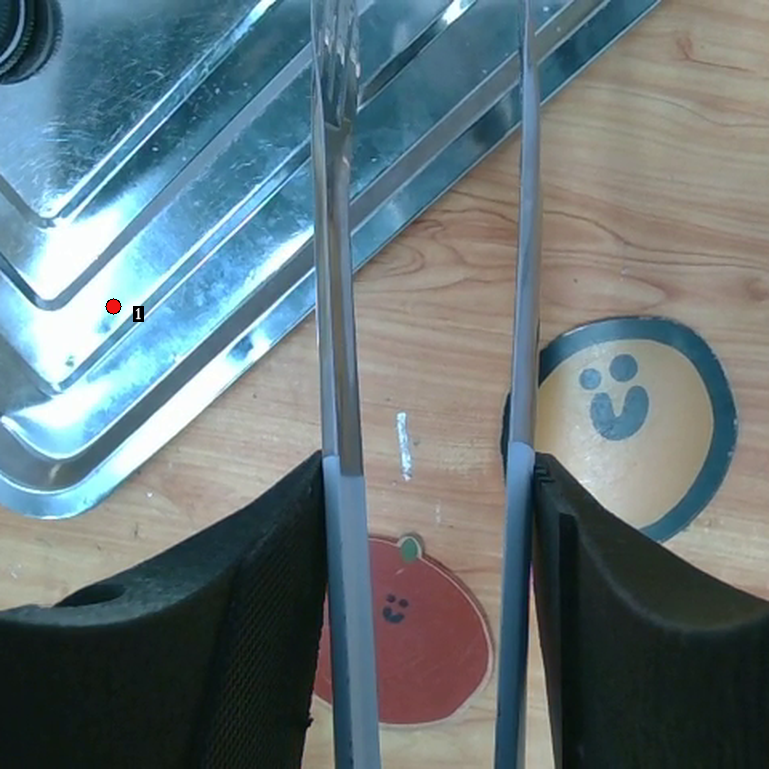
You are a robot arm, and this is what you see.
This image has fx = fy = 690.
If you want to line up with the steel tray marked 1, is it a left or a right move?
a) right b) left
b)

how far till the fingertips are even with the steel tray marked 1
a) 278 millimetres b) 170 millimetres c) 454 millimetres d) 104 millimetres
d)

